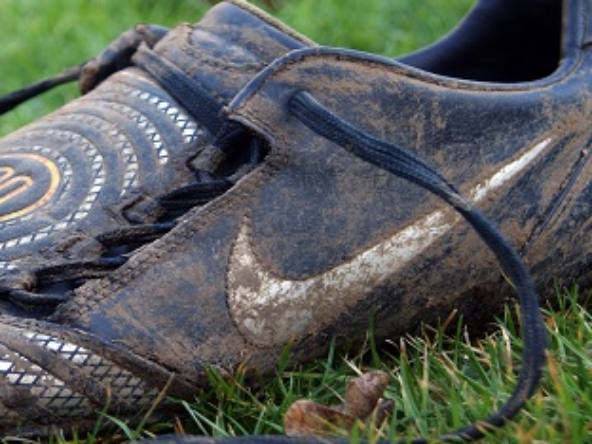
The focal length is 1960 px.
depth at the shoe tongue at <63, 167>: 0.472 meters
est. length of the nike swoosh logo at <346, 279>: 0.083 meters
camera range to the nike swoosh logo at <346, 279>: 0.458 meters
